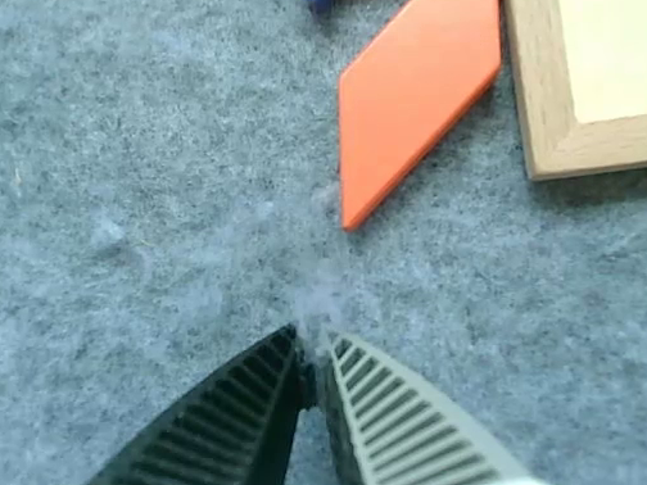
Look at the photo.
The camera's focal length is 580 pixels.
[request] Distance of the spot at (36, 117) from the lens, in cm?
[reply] Around 15.1 centimetres.
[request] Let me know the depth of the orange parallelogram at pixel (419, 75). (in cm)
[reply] Around 12.6 centimetres.
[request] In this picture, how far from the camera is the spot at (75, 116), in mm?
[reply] Around 149 millimetres.
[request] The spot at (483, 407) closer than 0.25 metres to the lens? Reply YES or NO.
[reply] YES.
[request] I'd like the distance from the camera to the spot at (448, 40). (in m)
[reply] Around 0.126 metres.
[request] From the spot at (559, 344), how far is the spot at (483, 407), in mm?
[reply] Around 22 millimetres.
